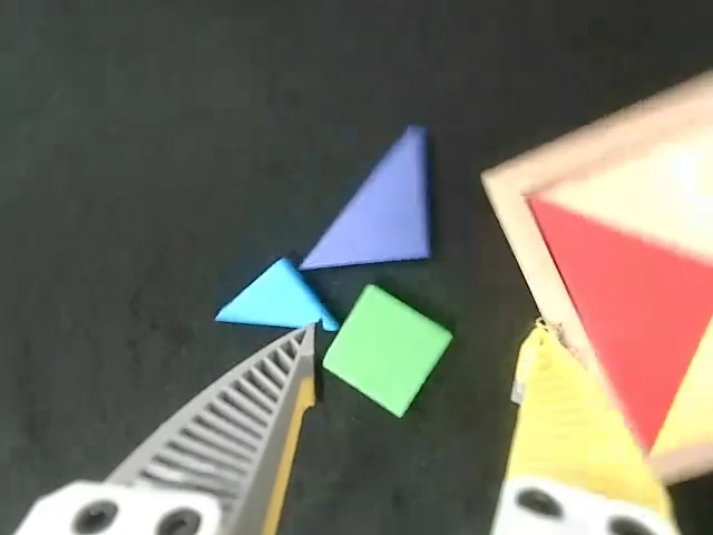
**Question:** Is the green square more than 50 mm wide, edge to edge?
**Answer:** no

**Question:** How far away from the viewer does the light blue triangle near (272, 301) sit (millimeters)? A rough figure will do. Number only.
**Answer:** 185

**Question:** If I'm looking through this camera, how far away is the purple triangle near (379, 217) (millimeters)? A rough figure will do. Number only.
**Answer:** 179

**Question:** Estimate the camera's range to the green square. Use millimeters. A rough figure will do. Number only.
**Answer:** 178

